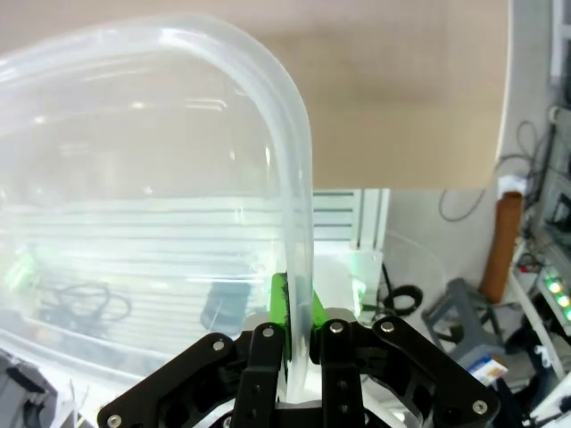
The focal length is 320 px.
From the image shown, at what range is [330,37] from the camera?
0.901 ft

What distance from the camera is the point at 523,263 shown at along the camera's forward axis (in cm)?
142.2

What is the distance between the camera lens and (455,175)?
34.1 cm

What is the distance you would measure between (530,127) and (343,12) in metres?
1.324

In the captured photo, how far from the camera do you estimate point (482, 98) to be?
290 mm

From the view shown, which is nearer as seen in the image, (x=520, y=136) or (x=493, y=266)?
(x=520, y=136)

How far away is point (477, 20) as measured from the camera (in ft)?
0.805

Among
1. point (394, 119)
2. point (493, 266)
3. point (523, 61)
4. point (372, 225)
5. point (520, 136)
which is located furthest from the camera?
point (493, 266)

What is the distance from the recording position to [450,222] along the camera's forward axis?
4.491 feet

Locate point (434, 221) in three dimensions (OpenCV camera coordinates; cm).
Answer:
(67.3, 0.3, 137.2)

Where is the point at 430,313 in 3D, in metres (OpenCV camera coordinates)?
(0.797, 0.510, 1.620)

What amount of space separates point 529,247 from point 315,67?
1684 mm

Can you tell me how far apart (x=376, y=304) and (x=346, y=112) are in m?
0.430

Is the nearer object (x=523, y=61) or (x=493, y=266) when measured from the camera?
(x=523, y=61)

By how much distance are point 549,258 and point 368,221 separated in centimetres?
119.9

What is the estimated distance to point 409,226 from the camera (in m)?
1.391

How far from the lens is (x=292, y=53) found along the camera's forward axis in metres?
0.286

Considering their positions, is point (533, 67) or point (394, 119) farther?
point (533, 67)

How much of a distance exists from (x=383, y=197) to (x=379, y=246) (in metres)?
0.098

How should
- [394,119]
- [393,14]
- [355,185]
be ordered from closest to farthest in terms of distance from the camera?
[393,14] → [394,119] → [355,185]

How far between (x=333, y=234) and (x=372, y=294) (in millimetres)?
149

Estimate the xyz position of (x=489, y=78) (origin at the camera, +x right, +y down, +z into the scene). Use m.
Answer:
(0.219, -0.152, 0.277)

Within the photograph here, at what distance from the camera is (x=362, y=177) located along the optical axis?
0.352 metres
